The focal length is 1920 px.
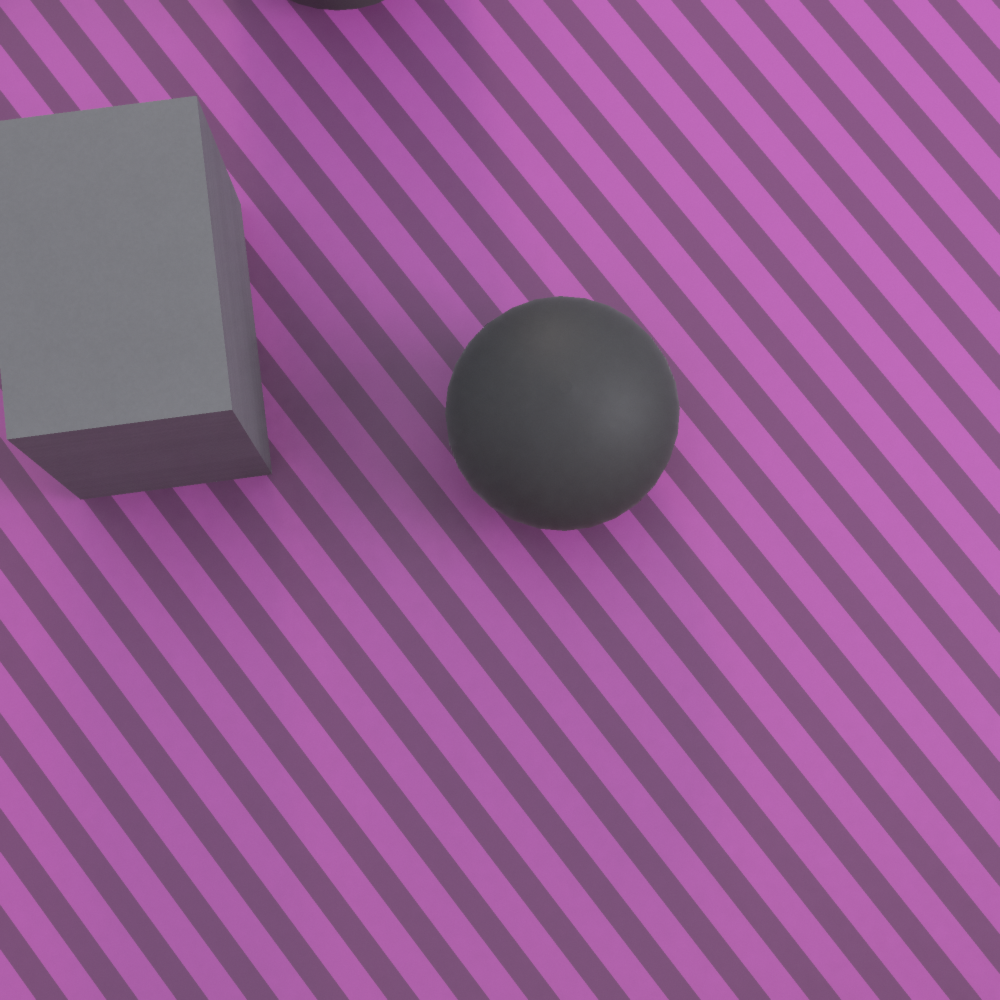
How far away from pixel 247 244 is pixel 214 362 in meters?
0.07

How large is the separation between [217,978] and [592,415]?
126 mm

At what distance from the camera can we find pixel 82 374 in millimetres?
318

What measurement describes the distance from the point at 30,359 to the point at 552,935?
0.14 meters

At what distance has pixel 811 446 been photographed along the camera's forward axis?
373 millimetres

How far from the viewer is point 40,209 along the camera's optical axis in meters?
0.32

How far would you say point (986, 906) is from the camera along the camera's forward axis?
14.09 inches

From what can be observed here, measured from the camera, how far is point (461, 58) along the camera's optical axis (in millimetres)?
387

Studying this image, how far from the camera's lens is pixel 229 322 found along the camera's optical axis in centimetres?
33.1

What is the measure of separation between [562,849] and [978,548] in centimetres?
9.8

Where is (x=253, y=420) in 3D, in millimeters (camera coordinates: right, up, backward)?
(-45, 14, -350)

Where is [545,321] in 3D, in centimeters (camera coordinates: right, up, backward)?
(0.8, 3.1, -33.8)

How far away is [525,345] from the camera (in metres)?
0.34

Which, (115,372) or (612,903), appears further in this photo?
(612,903)

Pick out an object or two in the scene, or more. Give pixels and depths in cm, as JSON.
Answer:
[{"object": "block", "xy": [127, 302], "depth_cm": 32.0}]

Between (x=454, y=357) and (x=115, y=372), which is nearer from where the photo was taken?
(x=115, y=372)

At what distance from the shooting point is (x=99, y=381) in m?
0.32

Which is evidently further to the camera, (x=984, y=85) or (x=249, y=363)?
(x=984, y=85)
